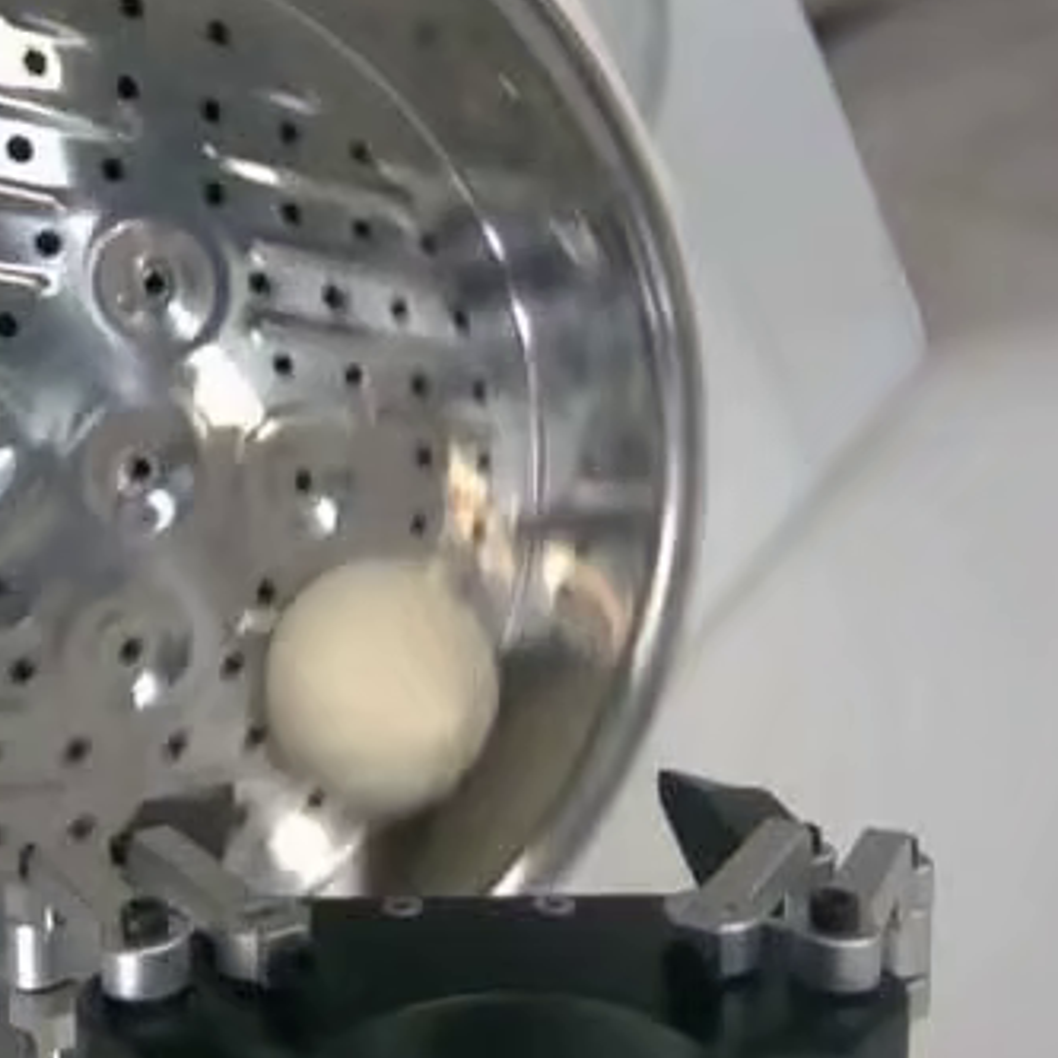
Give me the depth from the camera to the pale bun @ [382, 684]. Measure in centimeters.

Looks like 30.0 cm.

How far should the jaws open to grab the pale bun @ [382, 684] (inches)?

roughly 2.7 in

